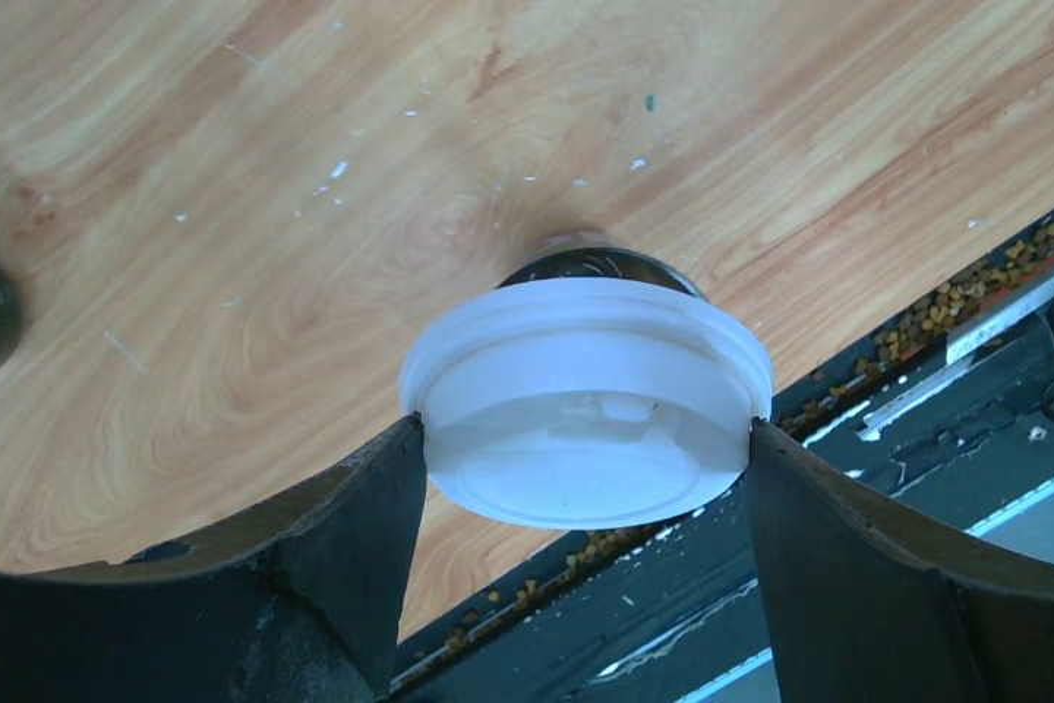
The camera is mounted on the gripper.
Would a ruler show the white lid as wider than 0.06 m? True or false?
True
